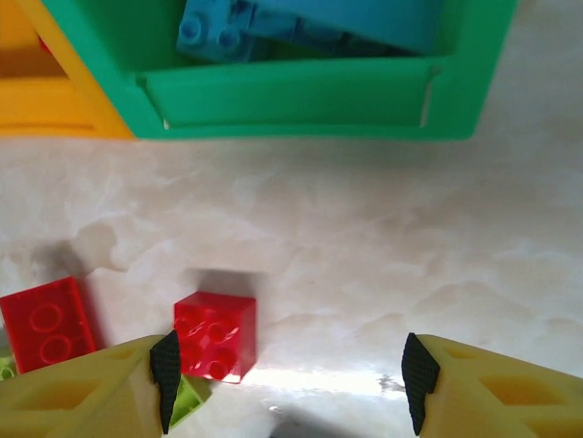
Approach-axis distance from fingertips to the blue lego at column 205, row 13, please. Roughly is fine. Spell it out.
nine centimetres
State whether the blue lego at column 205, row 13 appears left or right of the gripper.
left
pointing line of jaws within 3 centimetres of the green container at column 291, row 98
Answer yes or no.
no
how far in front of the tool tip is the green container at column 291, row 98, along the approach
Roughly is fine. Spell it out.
five centimetres
